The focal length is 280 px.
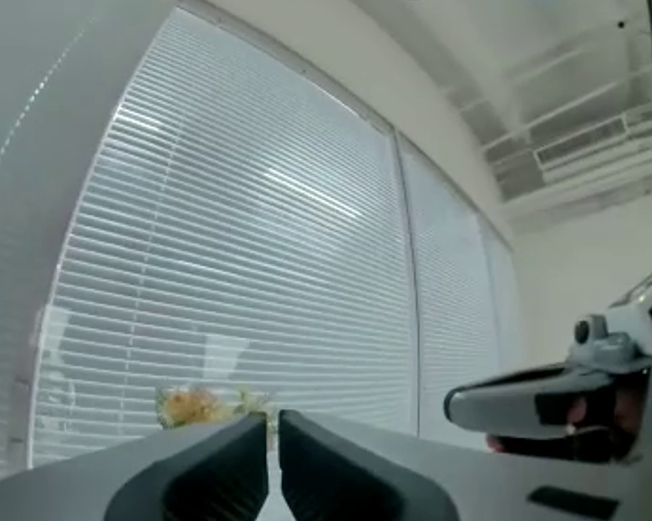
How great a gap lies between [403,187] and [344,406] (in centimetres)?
95.3

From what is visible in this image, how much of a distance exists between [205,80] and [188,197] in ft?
1.275

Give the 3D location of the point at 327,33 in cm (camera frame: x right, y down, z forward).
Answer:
(4.7, -113.1, 123.9)

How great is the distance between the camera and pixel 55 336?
0.322 metres

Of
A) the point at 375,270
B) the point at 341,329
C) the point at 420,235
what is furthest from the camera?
the point at 420,235

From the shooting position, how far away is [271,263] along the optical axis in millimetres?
675

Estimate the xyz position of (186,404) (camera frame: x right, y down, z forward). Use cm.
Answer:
(-18.2, 19.3, 32.0)

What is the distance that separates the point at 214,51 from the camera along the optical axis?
73.7 cm

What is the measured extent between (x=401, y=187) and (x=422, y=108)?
0.962 m

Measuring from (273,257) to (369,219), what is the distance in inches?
17.82

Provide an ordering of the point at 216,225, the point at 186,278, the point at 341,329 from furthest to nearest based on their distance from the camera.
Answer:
the point at 341,329
the point at 216,225
the point at 186,278

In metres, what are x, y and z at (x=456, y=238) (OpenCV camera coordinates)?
(0.735, -0.128, 1.584)

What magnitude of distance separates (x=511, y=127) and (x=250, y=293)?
3.101 meters

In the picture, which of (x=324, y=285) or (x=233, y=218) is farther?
(x=324, y=285)

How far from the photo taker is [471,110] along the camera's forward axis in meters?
2.610

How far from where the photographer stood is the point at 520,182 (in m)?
2.956

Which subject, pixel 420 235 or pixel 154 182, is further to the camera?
pixel 420 235

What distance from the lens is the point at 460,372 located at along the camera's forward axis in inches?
48.09

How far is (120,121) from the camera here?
0.488m

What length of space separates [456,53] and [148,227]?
250.0cm

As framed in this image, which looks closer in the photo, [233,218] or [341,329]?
[233,218]

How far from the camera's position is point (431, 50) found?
2.052 m

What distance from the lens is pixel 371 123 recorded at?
126.2 cm
